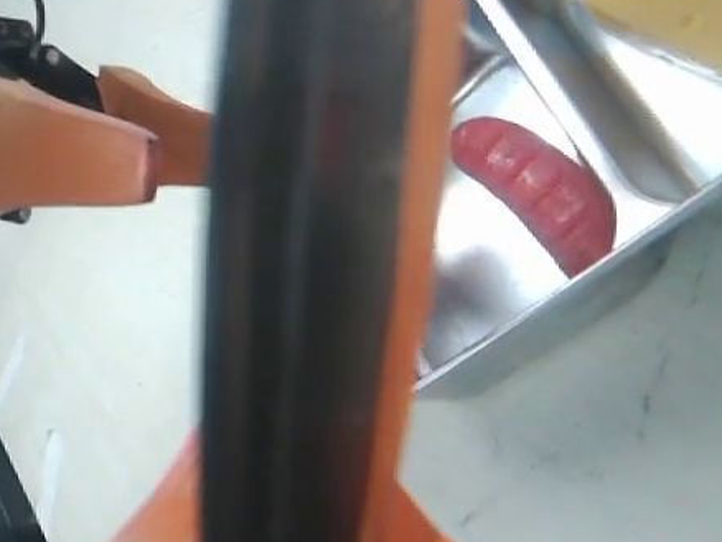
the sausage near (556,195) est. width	0.027 m.
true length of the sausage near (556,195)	0.070 m.
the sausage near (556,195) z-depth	0.285 m.
